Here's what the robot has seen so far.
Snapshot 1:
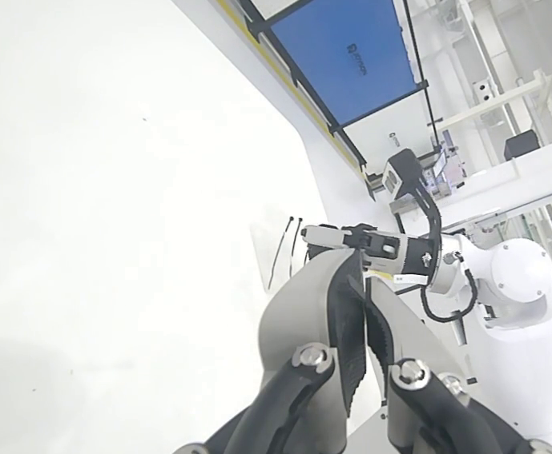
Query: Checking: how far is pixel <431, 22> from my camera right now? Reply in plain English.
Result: 4.51 m or so.
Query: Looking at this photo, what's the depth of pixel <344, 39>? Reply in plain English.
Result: Somewhere near 2.79 m.
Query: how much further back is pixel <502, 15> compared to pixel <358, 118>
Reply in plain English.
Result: About 0.74 m.
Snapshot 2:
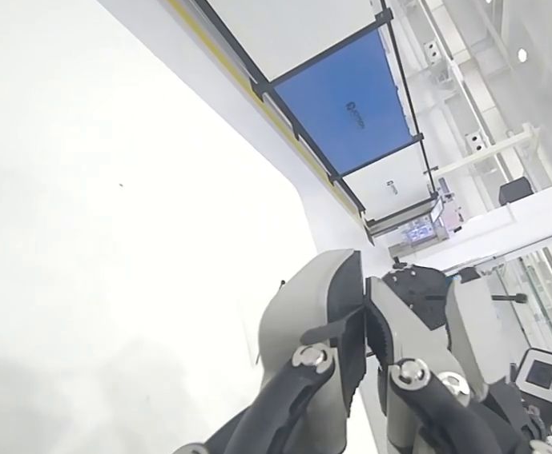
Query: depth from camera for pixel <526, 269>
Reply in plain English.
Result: Close to 4.47 m.
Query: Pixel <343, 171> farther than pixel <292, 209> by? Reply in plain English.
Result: Roughly 2.90 m farther from the camera.
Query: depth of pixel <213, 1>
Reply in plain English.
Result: 2.21 m.
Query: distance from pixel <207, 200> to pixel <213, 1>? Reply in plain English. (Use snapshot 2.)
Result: roughly 2.10 m
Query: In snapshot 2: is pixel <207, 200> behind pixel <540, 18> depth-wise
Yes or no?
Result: no
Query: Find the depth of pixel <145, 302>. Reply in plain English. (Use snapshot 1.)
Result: Pixel <145, 302> sits about 0.30 m away.
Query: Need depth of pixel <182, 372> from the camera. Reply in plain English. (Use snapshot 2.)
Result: It's roughly 0.32 m from the lens.
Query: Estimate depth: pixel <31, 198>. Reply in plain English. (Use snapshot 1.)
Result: It's about 0.26 m away.
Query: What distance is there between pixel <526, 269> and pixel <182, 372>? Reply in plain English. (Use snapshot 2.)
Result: Close to 5.44 m.
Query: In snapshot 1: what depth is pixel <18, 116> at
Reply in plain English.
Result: The depth is 0.28 m.
